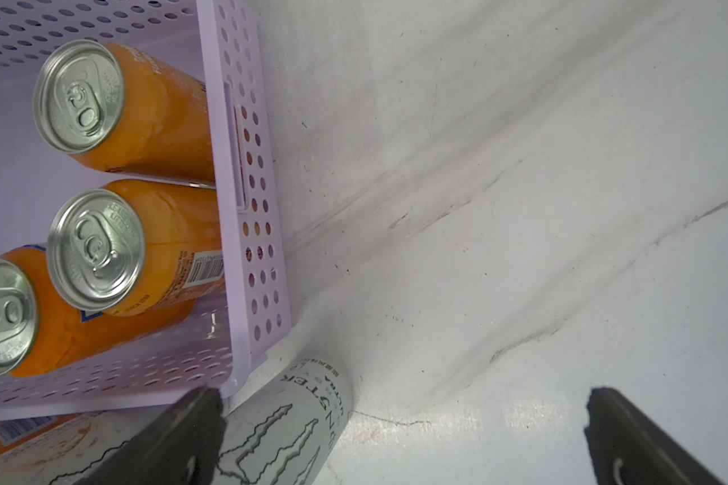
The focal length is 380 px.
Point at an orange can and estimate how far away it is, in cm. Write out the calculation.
Location: (134, 256)
Endpoints: (127, 179), (141, 315)
Span in pixels = √((141 - 127)² + (315 - 179)²) = 137 px
Physical span ≈ 6.4 cm
Distance from the camera = focal length × physical span / span in pixels = 380 × 6.4 / 137 = 17.8 cm
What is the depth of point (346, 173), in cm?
28.1
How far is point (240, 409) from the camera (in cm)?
19.7
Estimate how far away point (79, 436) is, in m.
0.193
